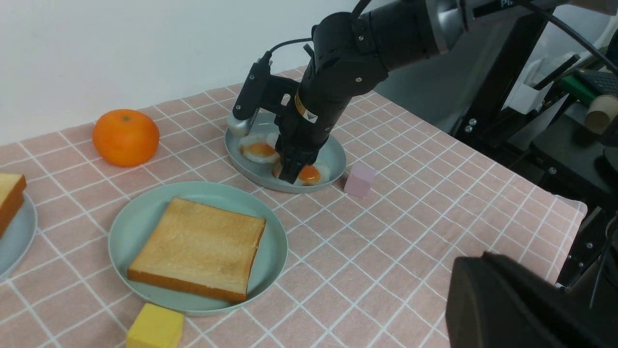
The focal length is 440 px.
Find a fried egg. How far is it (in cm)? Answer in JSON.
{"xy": [256, 148], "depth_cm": 63.9}
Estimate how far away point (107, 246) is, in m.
0.469
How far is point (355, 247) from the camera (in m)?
0.581
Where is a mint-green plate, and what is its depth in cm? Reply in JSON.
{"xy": [136, 221], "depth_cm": 50.4}
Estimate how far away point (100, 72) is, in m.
0.584
